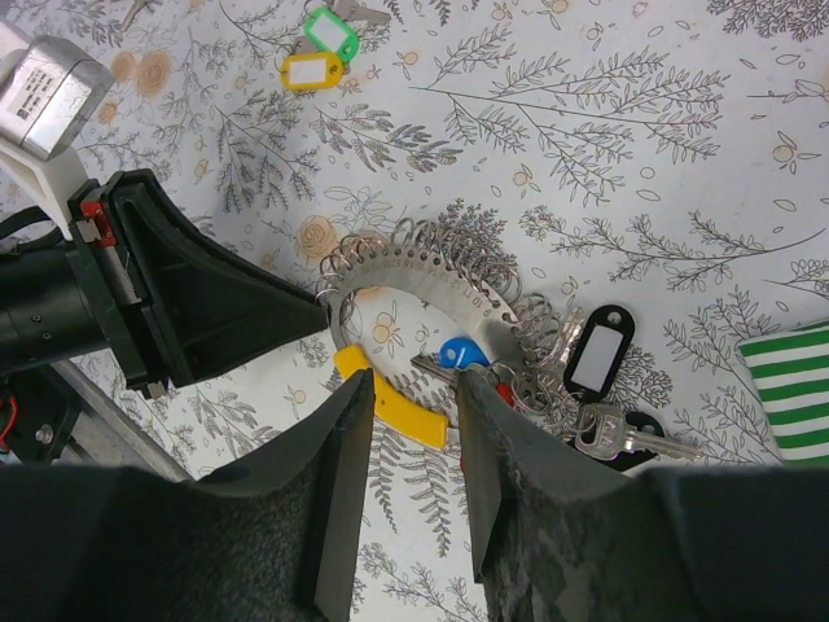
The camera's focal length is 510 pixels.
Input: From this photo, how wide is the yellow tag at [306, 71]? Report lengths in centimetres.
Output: 2.3 centimetres
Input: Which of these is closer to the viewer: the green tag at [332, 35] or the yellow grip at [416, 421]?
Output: the yellow grip
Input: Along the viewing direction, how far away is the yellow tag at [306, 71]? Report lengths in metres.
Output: 0.329 metres
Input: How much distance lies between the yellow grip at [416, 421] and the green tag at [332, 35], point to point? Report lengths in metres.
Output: 0.250 metres
